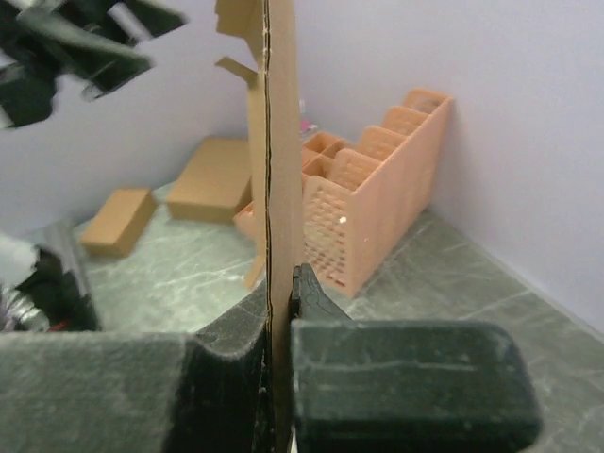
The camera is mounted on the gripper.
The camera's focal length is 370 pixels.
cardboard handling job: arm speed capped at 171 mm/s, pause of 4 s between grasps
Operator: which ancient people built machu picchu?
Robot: the inca built machu picchu in the 15th century.
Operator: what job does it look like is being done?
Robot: handling or folding cardboard
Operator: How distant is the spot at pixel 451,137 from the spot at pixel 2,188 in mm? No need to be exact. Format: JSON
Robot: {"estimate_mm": 972}
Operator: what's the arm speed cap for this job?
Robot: 171 mm/s
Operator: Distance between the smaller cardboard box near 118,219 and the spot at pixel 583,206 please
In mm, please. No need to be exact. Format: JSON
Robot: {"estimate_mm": 910}
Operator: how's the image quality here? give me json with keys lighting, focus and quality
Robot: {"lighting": "fairly even, a bit dim", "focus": "soft, blurry toward the left", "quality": "low"}
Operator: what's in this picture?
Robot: a dark gripper holds a thin upright piece of cardboard, with a peach plastic rack and brown cardboard boxes on a grey-green floor behind it and another dark gripper-like thing at the upper left.
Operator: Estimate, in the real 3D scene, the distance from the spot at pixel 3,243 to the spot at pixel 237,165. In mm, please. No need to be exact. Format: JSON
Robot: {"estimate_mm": 498}
